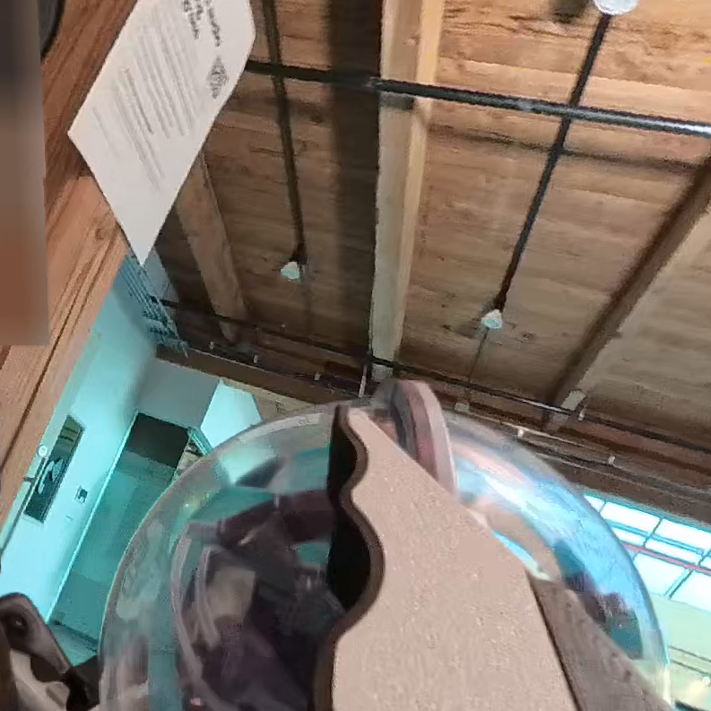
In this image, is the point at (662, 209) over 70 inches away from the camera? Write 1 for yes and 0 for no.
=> 1
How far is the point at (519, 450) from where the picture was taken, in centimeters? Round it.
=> About 19 centimeters
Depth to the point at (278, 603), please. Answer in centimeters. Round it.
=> About 16 centimeters
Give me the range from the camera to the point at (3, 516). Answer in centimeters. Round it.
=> About 85 centimeters
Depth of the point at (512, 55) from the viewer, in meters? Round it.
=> About 3.31 meters
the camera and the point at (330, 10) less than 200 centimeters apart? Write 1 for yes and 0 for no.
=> 0
